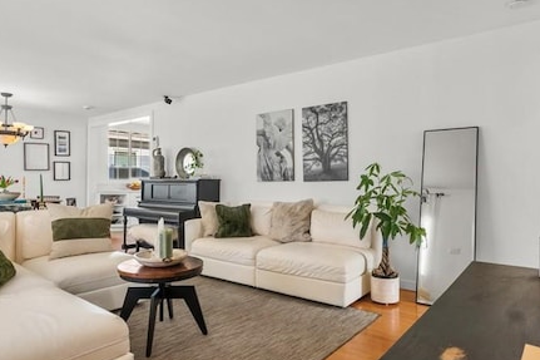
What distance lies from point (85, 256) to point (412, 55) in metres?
3.80

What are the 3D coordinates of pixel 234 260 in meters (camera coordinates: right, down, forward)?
(-0.38, 0.87, 4.04)

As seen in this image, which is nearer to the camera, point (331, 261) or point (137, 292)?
point (137, 292)

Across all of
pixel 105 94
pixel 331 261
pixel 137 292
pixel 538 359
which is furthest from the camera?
pixel 105 94

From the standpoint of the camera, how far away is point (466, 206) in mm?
3495

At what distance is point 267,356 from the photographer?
2.46 metres

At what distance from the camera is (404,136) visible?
3.97 m

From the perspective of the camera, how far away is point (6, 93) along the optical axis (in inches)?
227

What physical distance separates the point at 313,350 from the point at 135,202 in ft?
20.3

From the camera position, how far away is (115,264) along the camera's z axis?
10.6ft

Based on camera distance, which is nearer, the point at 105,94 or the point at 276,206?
the point at 276,206

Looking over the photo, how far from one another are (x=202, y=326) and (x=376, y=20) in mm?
2918

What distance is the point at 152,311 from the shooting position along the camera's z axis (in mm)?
2545

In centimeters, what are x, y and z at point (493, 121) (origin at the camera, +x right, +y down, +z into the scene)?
(210, -56, 345)

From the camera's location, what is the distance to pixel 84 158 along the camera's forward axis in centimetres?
821

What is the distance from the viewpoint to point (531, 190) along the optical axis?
3.27 meters

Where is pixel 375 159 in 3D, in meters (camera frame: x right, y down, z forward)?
(1.20, -0.23, 4.17)

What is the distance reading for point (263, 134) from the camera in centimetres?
517

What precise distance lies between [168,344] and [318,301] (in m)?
1.41

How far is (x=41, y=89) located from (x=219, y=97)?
271 centimetres

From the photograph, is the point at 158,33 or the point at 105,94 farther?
the point at 105,94

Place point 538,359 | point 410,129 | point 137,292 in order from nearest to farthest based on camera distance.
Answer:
point 538,359
point 137,292
point 410,129

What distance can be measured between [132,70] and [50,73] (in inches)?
42.3
